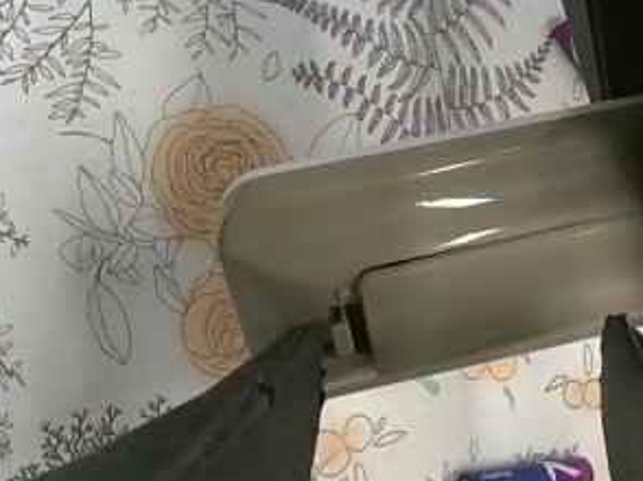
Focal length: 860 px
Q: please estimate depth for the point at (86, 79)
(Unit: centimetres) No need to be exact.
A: 23 cm
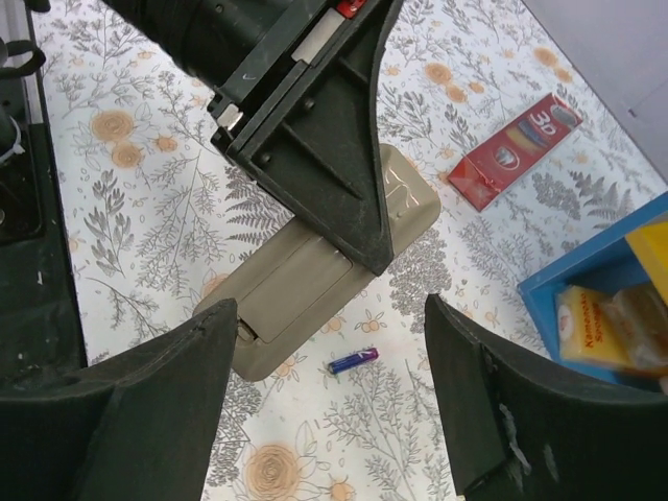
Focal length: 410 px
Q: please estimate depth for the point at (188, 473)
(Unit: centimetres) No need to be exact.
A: 10 cm
